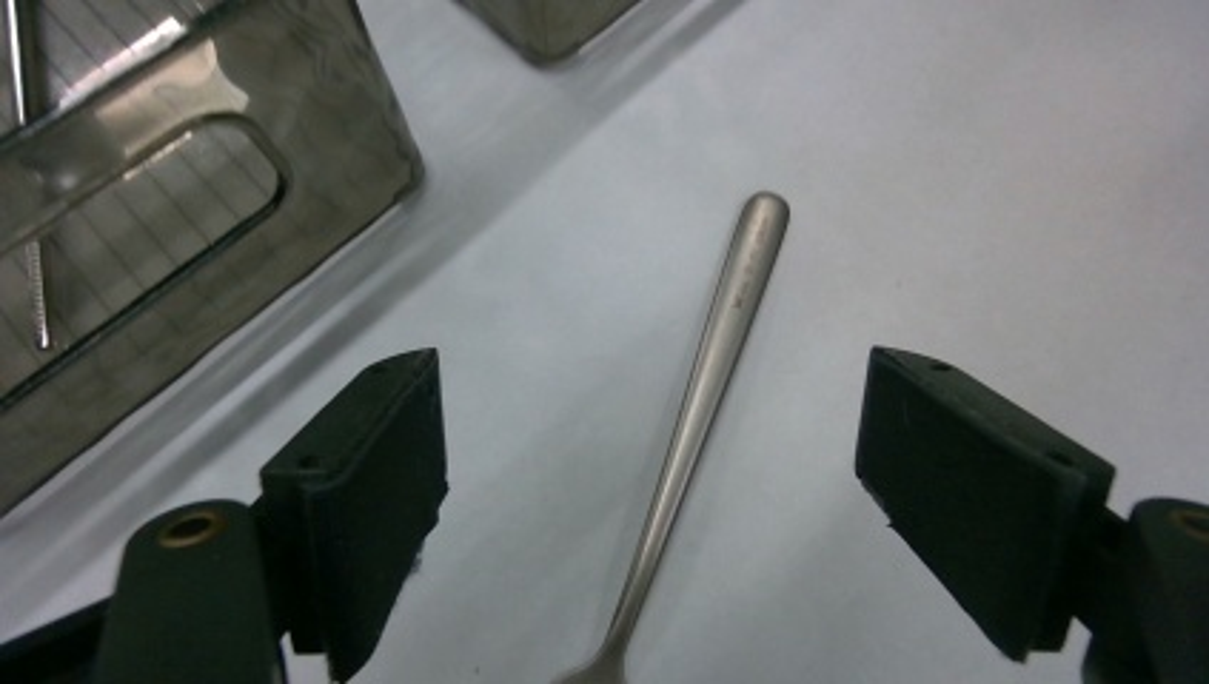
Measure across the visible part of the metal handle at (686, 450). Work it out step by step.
Physical size ≈ 12.6 cm
Endpoints: (620, 650), (771, 196)
Size in pixels = √((771 - 620)² + (650 - 196)²) = 478 px
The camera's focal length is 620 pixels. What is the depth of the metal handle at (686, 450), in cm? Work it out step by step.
Distance = focal length · physical size / size in pixels = 620 · 12.6 / 478 = 16.3 cm
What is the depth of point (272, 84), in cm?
11.9
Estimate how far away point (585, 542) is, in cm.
15.0
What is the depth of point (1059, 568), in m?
0.065
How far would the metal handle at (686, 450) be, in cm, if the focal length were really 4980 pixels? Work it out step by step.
Distance = focal length · physical size / size in pixels = 4980 · 12.6 / 478 = 131.3 cm
